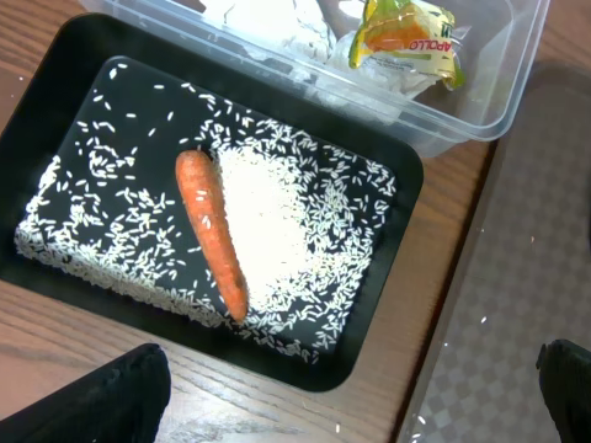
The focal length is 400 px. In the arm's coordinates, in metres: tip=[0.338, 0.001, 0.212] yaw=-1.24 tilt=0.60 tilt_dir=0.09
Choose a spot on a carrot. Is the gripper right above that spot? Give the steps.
Carrot: at (196, 172)
Going straight down, the gripper lands at: (303, 299)
Offset right in the picture: about -0.079 m
Offset up in the picture: about 0.090 m
Picture right, in the arm's axes = (cos(yaw), sin(yaw)) = (cos(-1.24), sin(-1.24)) = (0.325, -0.946)
Picture up, in the arm's axes = (-sin(yaw), cos(yaw)) = (0.946, 0.325)
Move = offset right * picture right + offset up * picture up = -0.079 * (0.325, -0.946) + 0.090 * (0.946, 0.325) = (0.059, 0.104) m
Target = tip + move = (0.338, 0.001) + (0.059, 0.104) = (0.397, 0.105) m
Distance to move = sqrt(0.059^2 + 0.104^2) = 0.120 m
Lined up (within 0.02 m)? 0.120 >= 0.02, so no
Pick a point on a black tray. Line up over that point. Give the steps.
Black tray: at (95, 37)
Going straight down, the gripper lands at: (303, 299)
Offset right in the picture: about -0.156 m
Offset up in the picture: about 0.189 m
Picture right, in the arm's axes = (cos(yaw), sin(yaw)) = (cos(-1.24), sin(-1.24)) = (0.325, -0.946)
Picture up, in the arm's axes = (-sin(yaw), cos(yaw)) = (0.946, 0.325)
Move = offset right * picture right + offset up * picture up = -0.156 * (0.325, -0.946) + 0.189 * (0.946, 0.325) = (0.128, 0.209) m
Target = tip + move = (0.338, 0.001) + (0.128, 0.209) = (0.466, 0.210) m
Distance to move = sqrt(0.128^2 + 0.209^2) = 0.245 m
Lined up before moving (within 0.02 m)? 0.245 >= 0.02, so no
